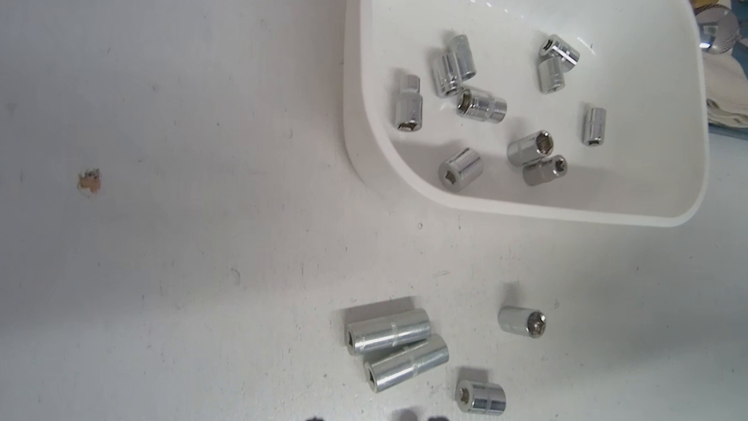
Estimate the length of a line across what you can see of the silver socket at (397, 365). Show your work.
Actual size ≈ 5.0 cm
Edges: (368, 378), (446, 346)
Apparent size = √((446 − 368)² + (378 − 346)²) = 84 px
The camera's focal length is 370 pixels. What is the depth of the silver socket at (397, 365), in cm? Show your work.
Distance = focal length × actual size / apparent size = 370 × 5.0 / 84 = 22.0 cm
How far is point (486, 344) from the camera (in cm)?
24.6
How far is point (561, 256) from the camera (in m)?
0.28
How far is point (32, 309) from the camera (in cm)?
16.3
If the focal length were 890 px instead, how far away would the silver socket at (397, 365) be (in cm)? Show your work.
Distance = focal length × actual size / apparent size = 890 × 5.0 / 84 = 53.0 cm
